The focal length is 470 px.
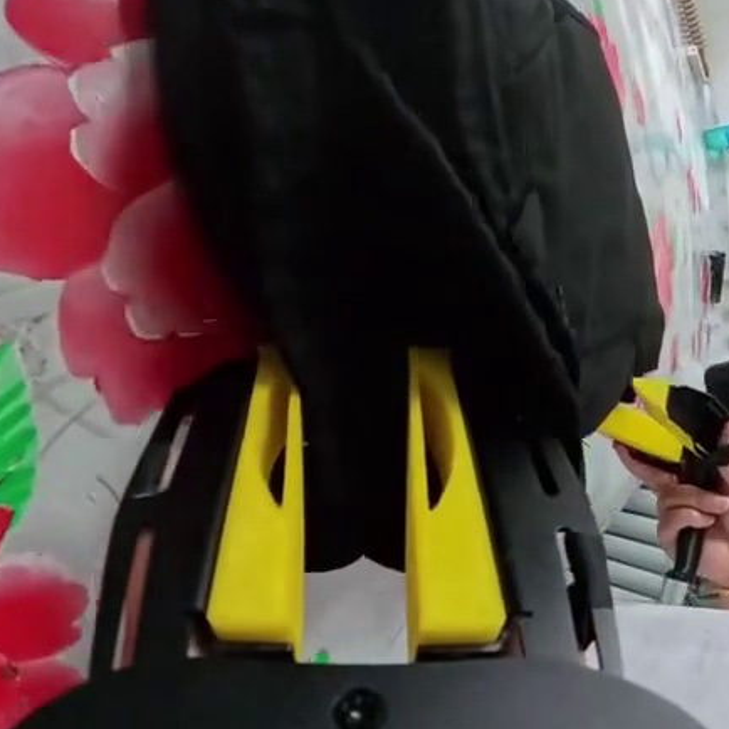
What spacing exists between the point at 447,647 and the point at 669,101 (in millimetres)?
1141

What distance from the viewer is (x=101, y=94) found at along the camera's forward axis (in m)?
0.116

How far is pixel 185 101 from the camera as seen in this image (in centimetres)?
12.5

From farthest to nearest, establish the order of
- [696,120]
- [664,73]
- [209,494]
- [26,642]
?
[696,120]
[664,73]
[26,642]
[209,494]

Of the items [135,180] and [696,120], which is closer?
[135,180]

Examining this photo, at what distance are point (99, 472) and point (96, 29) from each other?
13.9 cm

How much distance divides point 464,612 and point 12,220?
0.462ft

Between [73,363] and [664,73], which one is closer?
[73,363]

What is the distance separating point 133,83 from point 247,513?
133mm

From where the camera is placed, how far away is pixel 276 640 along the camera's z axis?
0.205 ft

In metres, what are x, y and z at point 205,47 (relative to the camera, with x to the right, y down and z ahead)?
(-0.049, -0.095, 0.119)

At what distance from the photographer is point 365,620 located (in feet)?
0.708

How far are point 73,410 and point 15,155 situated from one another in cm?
7.5

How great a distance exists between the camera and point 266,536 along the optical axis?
0.245 feet

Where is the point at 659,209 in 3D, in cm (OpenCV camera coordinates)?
(49.0, -25.3, 66.7)

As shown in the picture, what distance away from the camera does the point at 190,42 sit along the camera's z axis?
0.120 meters

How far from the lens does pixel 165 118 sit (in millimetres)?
130

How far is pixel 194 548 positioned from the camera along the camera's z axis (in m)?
0.071

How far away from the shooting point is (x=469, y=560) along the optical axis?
71 millimetres

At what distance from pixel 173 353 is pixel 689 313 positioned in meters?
1.158

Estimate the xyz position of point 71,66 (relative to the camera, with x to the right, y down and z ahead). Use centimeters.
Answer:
(-8.9, -8.8, 10.8)

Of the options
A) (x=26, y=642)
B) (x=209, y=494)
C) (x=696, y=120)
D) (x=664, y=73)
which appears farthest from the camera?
(x=696, y=120)
